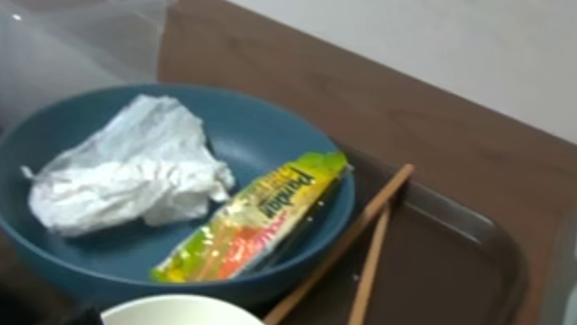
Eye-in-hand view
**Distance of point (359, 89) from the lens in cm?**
about 58.6 cm

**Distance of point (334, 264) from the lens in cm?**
about 35.3 cm

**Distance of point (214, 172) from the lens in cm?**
about 38.0 cm

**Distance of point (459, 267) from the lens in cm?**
about 37.1 cm

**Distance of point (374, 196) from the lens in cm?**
about 42.3 cm

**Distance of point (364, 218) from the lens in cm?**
about 38.5 cm

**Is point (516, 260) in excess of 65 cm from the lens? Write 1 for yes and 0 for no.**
0

